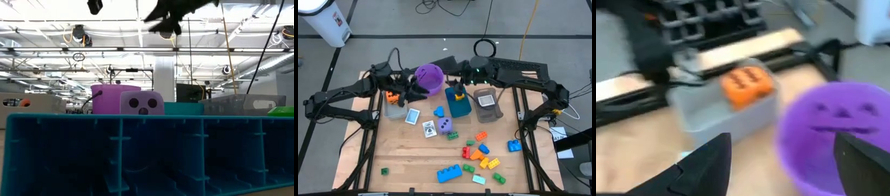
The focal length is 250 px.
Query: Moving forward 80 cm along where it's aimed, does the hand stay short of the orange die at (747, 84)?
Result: no
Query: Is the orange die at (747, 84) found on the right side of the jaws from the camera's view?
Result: no
